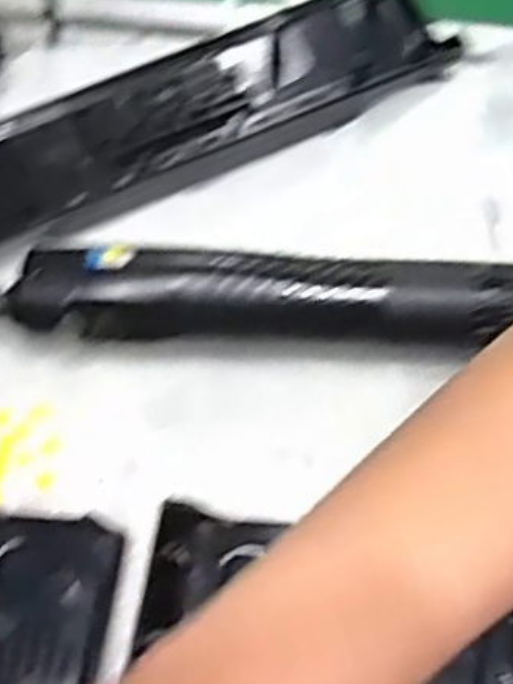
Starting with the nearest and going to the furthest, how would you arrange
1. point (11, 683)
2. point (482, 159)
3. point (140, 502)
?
point (11, 683)
point (140, 502)
point (482, 159)

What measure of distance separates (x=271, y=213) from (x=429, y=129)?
3.20 inches

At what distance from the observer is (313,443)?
1.126 feet

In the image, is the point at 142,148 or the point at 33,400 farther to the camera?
the point at 142,148

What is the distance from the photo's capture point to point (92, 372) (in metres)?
0.35

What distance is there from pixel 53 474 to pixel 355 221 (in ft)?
0.51

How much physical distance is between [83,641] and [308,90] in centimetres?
25.2

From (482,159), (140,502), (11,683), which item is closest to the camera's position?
(11,683)

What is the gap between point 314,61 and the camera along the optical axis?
43.2 cm

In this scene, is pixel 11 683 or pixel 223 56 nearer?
pixel 11 683

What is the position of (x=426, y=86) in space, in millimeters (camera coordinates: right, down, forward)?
(73, -110, 423)

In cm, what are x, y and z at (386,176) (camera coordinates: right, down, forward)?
(5.3, -6.8, 40.0)

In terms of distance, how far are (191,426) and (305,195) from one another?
110mm

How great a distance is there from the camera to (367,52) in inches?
17.06

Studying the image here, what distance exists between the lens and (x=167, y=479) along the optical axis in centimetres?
34.2

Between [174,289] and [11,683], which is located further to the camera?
[174,289]

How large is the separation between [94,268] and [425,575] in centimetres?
17.8

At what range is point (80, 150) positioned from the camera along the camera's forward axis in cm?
40.9

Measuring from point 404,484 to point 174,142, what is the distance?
0.737 ft

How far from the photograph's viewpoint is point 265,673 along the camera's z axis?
217 mm

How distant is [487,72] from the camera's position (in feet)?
1.39

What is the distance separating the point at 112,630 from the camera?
312mm

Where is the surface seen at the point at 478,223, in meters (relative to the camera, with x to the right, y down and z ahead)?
(0.088, -0.047, 0.389)
